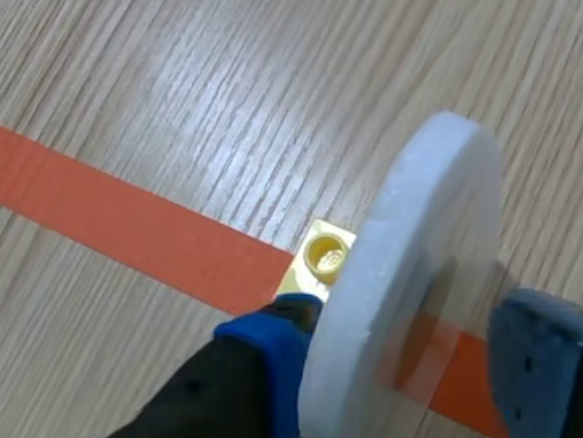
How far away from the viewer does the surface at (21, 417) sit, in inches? The camera is 6.4 inches from the surface at (21, 417).
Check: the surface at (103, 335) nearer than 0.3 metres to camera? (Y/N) Y
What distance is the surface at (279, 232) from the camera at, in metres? Roughly 0.161 metres from the viewpoint.
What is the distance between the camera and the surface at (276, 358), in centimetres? Approximately 11.3 centimetres.
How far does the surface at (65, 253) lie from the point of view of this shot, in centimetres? That's 17.5 centimetres.
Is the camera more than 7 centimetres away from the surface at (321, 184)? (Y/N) Y
